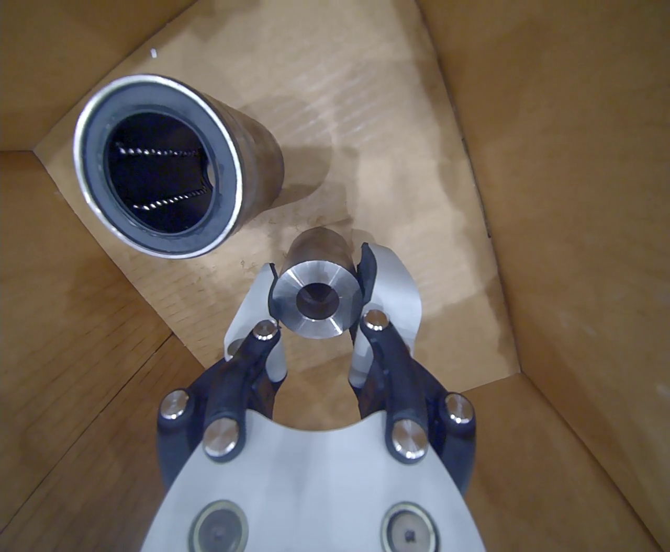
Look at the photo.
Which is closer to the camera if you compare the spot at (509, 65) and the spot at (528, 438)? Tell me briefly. Closer: the spot at (509, 65)
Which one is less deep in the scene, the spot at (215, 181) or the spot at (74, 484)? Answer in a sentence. It's the spot at (215, 181).
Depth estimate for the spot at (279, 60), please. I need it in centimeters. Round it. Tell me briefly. About 11 cm.
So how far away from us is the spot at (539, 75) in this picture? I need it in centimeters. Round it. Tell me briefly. Roughly 6 cm from the viewpoint.
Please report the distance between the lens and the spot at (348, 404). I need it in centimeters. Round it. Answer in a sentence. The spot at (348, 404) sits about 20 cm away.
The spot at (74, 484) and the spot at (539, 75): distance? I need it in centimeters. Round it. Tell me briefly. Close to 23 cm.
